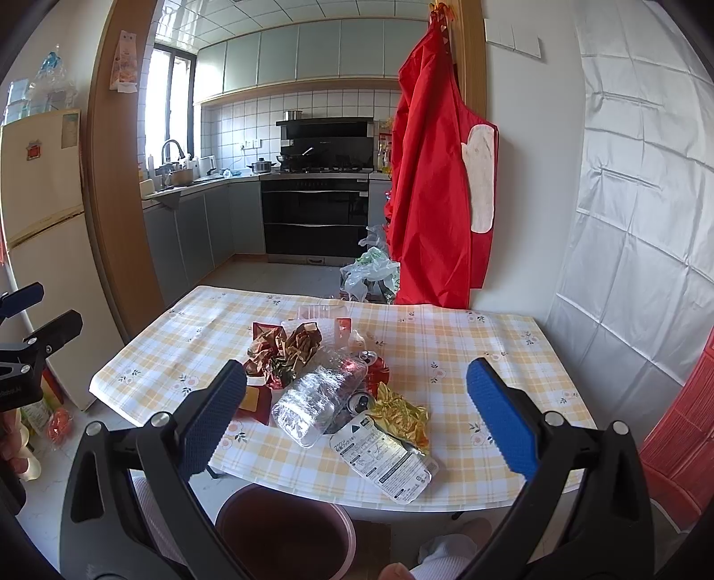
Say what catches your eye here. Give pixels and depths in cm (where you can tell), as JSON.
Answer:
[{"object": "gold wrapper", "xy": [400, 415], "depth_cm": 43.3}, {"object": "white printed package", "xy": [384, 460], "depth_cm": 36.5}, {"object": "brown bin", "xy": [286, 527]}, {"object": "crushed clear plastic bottle", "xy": [317, 397]}, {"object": "red chair", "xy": [683, 446]}]

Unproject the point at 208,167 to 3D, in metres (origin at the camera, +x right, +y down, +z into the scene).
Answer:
(-1.496, -1.189, 2.276)

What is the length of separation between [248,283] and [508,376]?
186.7 centimetres

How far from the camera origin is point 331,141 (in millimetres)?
2273

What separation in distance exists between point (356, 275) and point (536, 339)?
3.331 ft

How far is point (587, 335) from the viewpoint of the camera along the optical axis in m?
0.623

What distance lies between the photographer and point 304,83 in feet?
6.307

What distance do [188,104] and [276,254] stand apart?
6.342 feet

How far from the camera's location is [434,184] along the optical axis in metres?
0.657

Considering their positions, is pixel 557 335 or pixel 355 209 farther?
pixel 355 209

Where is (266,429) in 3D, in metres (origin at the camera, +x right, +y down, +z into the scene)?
(-0.164, 0.260, 0.429)

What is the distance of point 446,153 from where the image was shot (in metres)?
0.619

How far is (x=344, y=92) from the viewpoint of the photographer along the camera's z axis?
2.139 meters

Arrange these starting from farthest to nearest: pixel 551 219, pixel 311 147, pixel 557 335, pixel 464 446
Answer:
pixel 311 147 → pixel 557 335 → pixel 551 219 → pixel 464 446

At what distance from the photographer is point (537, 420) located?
0.068m

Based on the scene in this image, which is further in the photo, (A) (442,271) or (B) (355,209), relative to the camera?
(B) (355,209)

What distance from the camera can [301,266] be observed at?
91.40 inches

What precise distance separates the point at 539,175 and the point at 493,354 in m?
0.511
